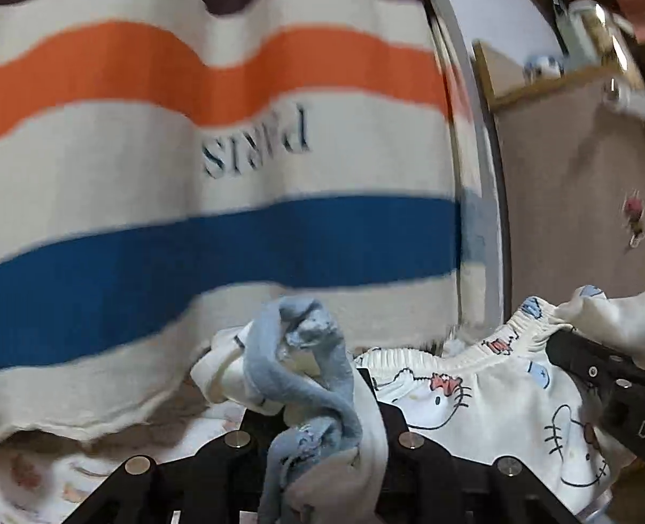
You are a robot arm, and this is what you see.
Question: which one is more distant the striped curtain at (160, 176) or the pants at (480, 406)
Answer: The striped curtain, I'd say.

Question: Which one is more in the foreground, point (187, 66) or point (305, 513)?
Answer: Point (305, 513), I think.

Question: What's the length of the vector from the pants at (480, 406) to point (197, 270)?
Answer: Around 19.4 centimeters.

